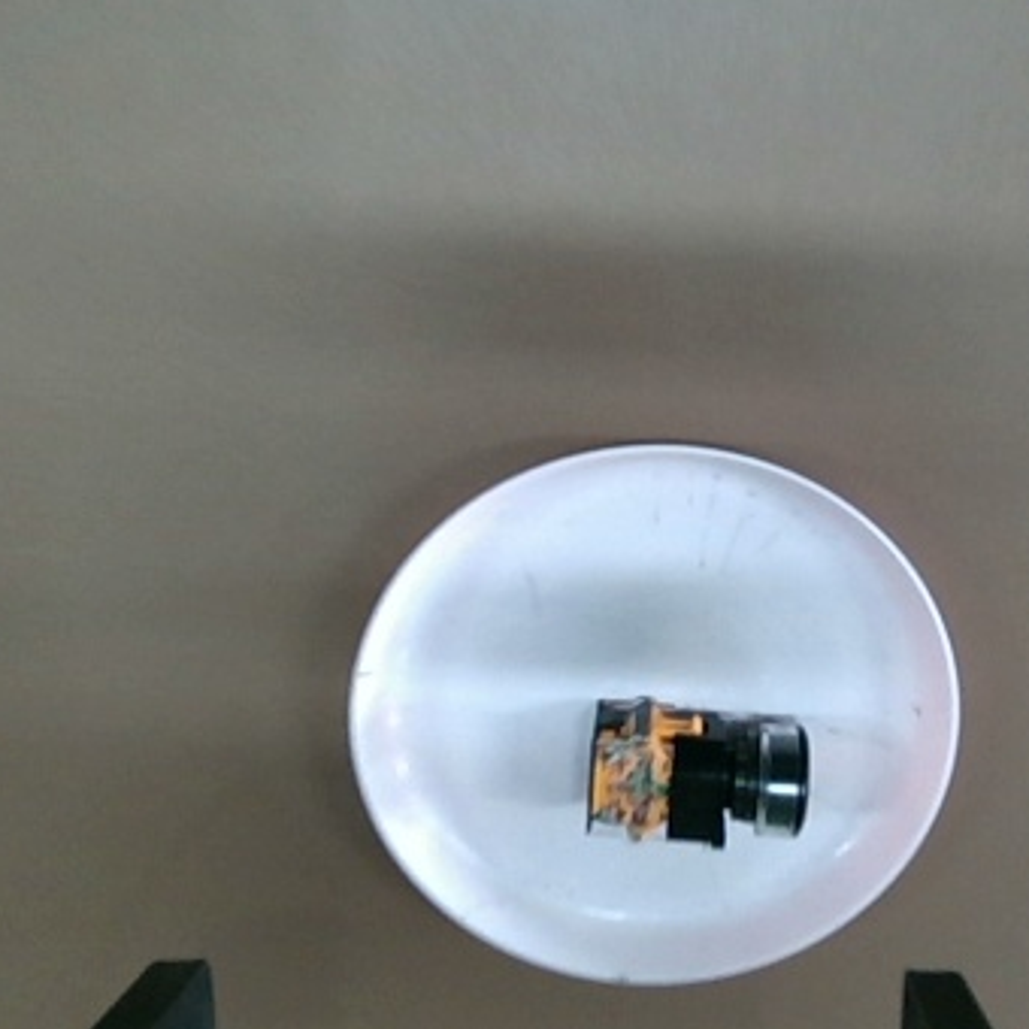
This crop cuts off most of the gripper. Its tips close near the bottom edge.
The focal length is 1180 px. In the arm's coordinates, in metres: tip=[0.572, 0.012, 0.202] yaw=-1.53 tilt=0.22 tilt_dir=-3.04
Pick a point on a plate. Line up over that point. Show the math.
Plate: at (676, 573)
Where the gripper would land: (593, 550)
Gap right in the picture ≈ 0.025 m
Gap up in the picture ≈ -0.008 m
Picture right, in the arm's axes = (cos(yaw), sin(yaw)) = (cos(-1.53), sin(-1.53)) = (0.041, -0.999)
Picture up, in the arm's axes = (-sin(yaw), cos(yaw)) = (0.999, 0.041)
Move = gap right × picture right + gap up × picture up = 0.025 × (0.041, -0.999) + (-0.008) × (0.999, 0.041) = (-0.007, -0.025) m
Goal = tip + move = (0.572, 0.012) + (-0.007, -0.025) = (0.565, -0.013) m
Distance to move = √((-0.007)² + (-0.025)²) = 0.026 m
Lined up to begin with (within 0.02 m)? 0.026 ≥ 0.02, so no
